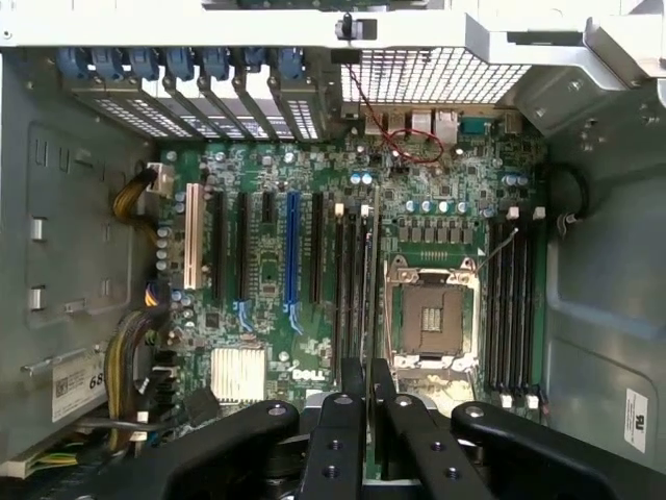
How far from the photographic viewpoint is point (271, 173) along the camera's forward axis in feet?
1.126

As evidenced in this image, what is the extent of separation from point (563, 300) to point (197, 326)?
29.4cm

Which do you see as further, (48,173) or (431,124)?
(431,124)

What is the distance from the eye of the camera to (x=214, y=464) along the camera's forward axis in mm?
85

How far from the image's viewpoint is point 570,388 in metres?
0.292

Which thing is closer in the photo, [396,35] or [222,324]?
[396,35]

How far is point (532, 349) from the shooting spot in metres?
0.331

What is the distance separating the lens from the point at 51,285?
23.7 cm

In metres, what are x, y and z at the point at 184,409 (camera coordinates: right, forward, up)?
(-0.110, 0.303, -0.115)

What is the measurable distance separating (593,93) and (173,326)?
13.20 inches

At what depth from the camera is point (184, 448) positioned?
85 mm

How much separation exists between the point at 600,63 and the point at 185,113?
24.4 centimetres

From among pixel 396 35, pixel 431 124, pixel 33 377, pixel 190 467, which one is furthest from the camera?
pixel 431 124

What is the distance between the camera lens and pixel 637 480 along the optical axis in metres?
0.074

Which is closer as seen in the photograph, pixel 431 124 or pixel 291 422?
pixel 291 422

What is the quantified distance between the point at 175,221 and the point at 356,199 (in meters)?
0.153

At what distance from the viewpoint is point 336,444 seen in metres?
0.087

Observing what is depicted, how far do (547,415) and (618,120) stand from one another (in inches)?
8.75

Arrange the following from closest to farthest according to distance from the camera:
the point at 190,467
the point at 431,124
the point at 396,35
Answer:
the point at 190,467 → the point at 396,35 → the point at 431,124

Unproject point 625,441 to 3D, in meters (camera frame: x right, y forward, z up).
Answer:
(0.168, 0.232, -0.107)

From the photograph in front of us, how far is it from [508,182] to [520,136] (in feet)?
0.135

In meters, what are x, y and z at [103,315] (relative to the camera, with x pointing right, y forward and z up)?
(-0.162, 0.288, -0.043)

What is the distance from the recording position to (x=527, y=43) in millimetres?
204
